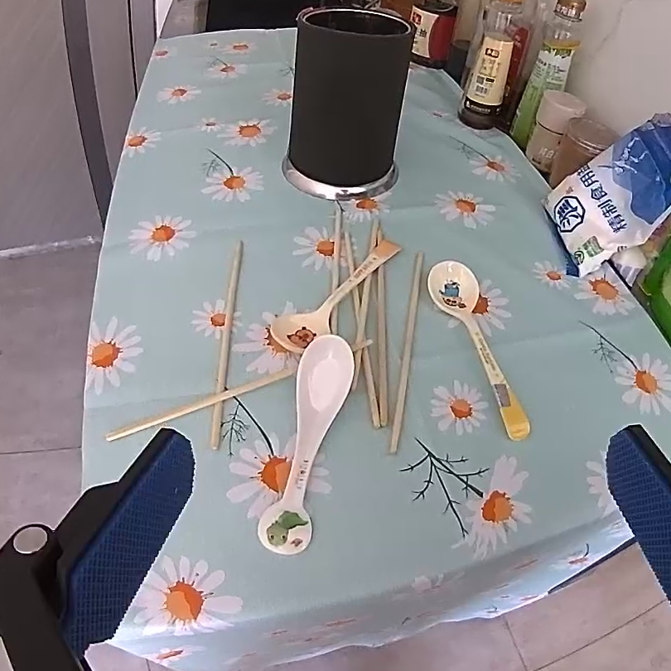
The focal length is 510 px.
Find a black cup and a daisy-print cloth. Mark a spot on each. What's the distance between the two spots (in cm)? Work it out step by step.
Black cup: at (354, 55), depth ~ 39.6 cm
Daisy-print cloth: at (469, 523), depth ~ 28.7 cm
Difference across the image ~ 34.8 cm
Depth difference = 39.6 - 28.7 = 10.9 cm
Total distance = sqrt(difference across the image**2 + depth difference**2) = sqrt(34.8**2 + 10.9**2) = 36.5 cm
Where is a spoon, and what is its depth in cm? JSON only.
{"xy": [455, 291], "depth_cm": 42.2}
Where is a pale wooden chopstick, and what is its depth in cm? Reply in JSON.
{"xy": [409, 335], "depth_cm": 38.2}
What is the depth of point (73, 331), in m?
1.338
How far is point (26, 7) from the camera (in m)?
0.940
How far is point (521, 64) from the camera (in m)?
0.600
